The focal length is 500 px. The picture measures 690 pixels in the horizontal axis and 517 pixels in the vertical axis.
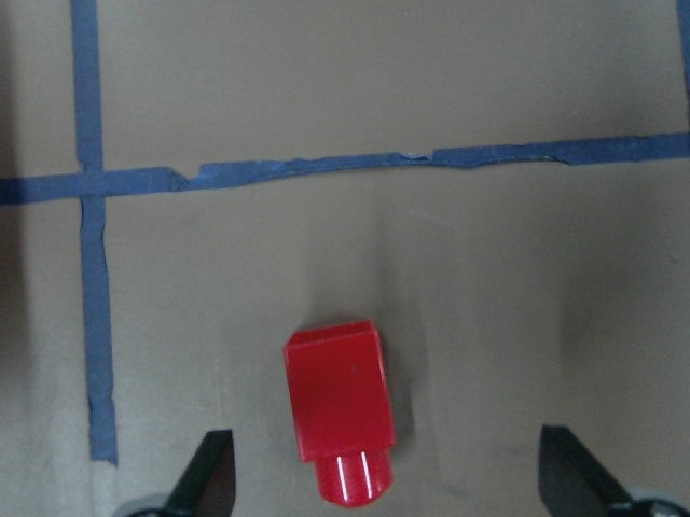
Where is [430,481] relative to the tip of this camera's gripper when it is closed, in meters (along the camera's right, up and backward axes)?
(0.020, -0.028, -0.031)

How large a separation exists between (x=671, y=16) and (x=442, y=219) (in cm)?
12.3

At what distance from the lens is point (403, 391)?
0.192 metres

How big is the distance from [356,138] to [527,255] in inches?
3.17

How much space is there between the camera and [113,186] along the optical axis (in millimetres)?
193

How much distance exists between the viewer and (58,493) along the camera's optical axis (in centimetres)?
18.9

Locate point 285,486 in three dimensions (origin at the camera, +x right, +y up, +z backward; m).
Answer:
(-0.024, -0.087, -0.190)

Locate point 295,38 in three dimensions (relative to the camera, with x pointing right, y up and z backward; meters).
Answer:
(-0.020, 0.086, -0.196)

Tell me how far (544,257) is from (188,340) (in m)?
0.141

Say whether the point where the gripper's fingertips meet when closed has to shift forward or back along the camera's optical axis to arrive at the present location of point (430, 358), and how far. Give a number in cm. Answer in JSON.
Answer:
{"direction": "forward", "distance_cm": 3.2}

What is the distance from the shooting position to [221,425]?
191 mm

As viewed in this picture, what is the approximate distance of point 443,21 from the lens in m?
0.197

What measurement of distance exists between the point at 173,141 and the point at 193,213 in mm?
29

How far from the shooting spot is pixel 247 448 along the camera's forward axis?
0.625 ft

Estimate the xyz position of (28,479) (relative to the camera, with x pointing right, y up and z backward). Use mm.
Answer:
(-121, -84, -189)

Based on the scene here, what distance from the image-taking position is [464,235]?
0.637ft

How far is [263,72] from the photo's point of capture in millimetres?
196

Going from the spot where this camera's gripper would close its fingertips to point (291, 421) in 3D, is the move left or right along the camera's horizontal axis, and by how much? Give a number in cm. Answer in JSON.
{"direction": "left", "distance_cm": 3.3}

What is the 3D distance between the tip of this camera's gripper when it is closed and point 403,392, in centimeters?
3.4

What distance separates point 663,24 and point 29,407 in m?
0.289

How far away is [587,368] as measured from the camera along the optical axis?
0.633 ft
